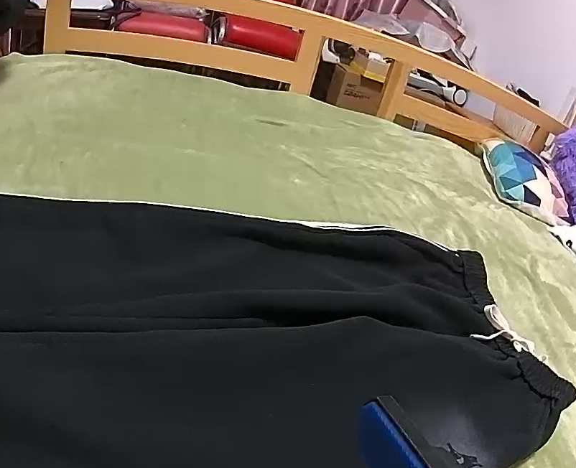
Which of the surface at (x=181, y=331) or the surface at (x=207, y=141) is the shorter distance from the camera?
surface at (x=181, y=331)
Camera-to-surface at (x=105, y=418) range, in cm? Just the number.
29.6
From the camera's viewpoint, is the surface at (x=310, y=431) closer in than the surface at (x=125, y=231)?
yep
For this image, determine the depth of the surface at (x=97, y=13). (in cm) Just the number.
157.0
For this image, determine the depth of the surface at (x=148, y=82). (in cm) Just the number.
95.4
